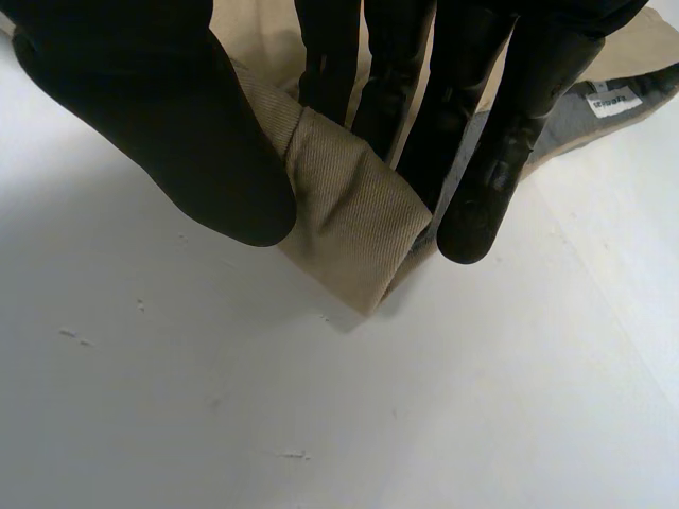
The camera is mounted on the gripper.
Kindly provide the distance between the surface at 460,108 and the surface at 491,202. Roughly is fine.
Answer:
3 cm
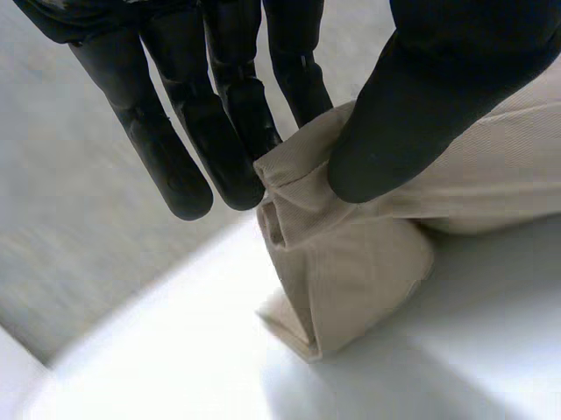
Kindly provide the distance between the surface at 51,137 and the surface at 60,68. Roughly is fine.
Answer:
11 cm
